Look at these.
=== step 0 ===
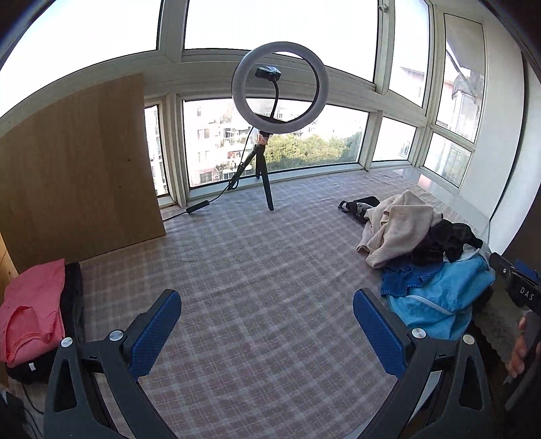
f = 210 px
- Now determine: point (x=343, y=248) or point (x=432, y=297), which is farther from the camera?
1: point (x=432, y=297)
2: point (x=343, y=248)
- 2: point (x=343, y=248)
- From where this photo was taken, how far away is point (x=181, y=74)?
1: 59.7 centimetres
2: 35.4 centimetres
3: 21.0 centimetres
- 2: 35.4 centimetres
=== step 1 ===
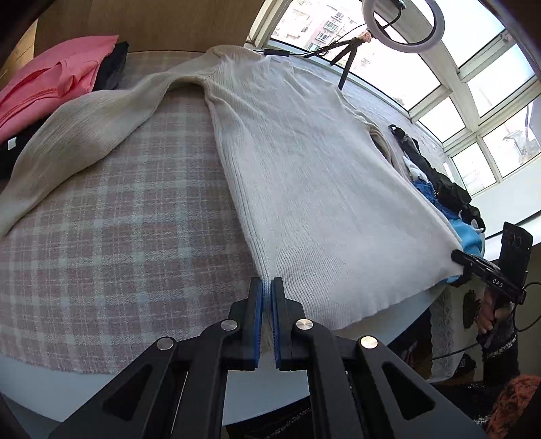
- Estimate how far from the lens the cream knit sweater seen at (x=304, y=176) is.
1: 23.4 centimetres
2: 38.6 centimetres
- 1: 23.4 centimetres
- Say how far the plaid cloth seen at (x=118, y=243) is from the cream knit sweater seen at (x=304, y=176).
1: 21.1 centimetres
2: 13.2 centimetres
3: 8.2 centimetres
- 1: 21.1 centimetres
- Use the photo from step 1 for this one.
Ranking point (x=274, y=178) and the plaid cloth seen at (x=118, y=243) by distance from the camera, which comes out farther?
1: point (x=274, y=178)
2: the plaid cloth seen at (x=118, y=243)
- 1: point (x=274, y=178)
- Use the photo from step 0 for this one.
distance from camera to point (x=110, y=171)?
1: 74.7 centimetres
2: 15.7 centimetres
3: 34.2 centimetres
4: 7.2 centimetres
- 3: 34.2 centimetres
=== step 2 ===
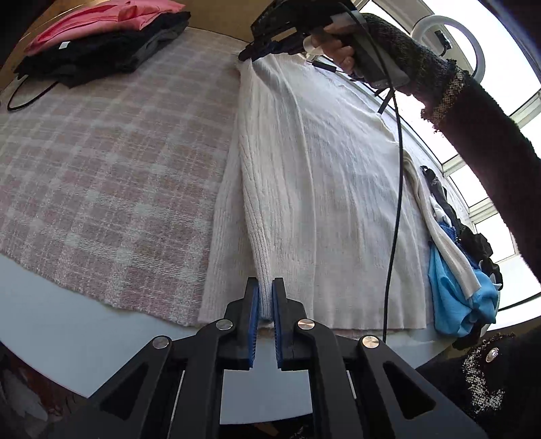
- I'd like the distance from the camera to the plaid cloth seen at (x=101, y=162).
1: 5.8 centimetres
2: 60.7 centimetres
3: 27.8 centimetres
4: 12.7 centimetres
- 4: 12.7 centimetres
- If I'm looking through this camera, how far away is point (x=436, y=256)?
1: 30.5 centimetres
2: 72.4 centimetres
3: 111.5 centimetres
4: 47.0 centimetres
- 1: 30.5 centimetres
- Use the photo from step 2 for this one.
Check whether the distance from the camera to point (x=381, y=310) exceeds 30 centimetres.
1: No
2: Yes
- 1: No
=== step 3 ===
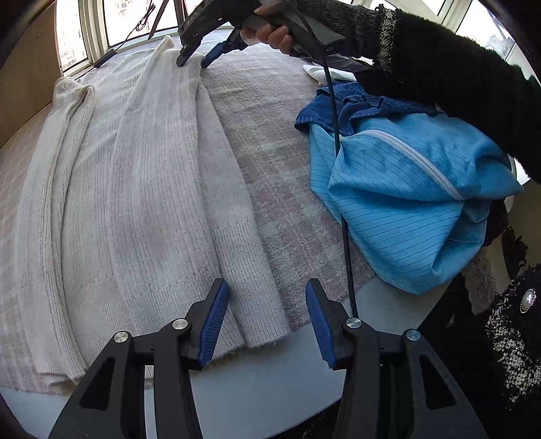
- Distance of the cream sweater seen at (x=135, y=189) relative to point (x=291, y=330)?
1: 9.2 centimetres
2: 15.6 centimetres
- 2: 15.6 centimetres
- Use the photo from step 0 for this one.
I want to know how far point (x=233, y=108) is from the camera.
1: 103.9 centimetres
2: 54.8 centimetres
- 2: 54.8 centimetres
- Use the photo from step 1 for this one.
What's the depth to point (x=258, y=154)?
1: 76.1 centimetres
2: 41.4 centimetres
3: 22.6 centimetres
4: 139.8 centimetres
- 3: 22.6 centimetres
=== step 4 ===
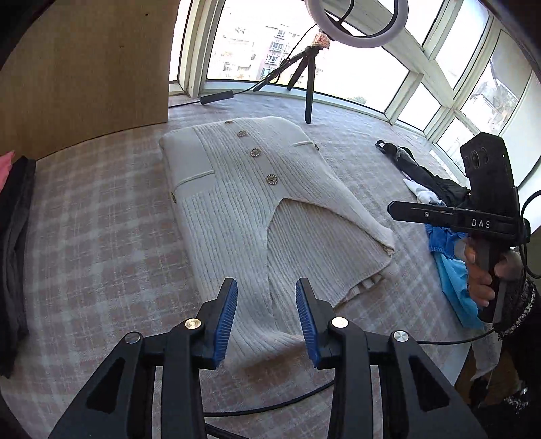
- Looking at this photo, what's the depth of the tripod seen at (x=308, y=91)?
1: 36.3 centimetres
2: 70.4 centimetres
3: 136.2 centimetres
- 1: 36.3 centimetres
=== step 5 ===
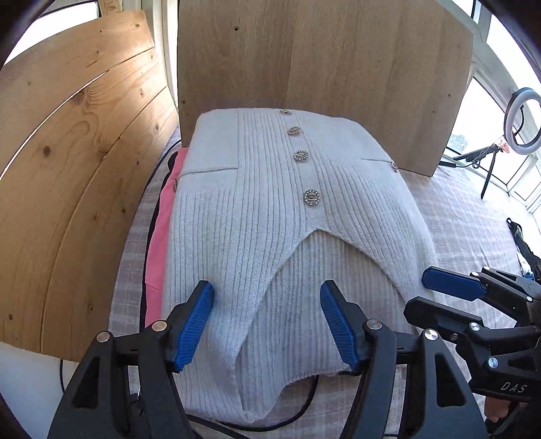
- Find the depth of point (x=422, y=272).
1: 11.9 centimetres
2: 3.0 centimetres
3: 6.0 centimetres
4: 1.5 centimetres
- 1: 11.9 centimetres
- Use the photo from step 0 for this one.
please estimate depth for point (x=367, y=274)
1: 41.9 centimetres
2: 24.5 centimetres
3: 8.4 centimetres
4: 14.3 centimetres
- 1: 41.9 centimetres
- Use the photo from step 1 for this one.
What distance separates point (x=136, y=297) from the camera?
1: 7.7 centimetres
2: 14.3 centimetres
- 2: 14.3 centimetres
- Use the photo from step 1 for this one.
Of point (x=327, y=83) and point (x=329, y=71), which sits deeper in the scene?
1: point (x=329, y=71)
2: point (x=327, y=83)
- 1: point (x=329, y=71)
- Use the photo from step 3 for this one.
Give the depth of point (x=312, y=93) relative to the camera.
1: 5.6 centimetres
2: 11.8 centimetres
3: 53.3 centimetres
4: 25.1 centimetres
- 4: 25.1 centimetres
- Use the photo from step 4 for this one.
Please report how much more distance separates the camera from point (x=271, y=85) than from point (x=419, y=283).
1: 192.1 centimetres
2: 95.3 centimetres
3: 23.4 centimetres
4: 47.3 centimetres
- 3: 23.4 centimetres
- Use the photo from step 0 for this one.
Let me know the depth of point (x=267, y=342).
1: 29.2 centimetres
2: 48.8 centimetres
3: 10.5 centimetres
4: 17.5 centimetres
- 1: 29.2 centimetres
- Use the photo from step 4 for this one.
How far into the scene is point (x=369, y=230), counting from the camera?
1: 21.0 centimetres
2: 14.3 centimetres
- 1: 21.0 centimetres
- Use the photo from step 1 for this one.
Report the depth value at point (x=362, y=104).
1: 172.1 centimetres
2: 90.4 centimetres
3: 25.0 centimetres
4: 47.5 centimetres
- 4: 47.5 centimetres
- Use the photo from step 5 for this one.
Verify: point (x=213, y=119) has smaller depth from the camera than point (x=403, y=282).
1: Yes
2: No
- 2: No
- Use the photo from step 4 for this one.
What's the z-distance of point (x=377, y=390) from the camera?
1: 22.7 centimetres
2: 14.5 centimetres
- 2: 14.5 centimetres
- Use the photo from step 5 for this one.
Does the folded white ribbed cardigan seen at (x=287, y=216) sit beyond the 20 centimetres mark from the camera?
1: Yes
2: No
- 2: No
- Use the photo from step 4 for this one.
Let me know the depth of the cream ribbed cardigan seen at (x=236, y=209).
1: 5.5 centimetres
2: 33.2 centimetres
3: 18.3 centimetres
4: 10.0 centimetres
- 3: 18.3 centimetres
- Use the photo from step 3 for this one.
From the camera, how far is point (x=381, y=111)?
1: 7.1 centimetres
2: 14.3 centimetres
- 2: 14.3 centimetres
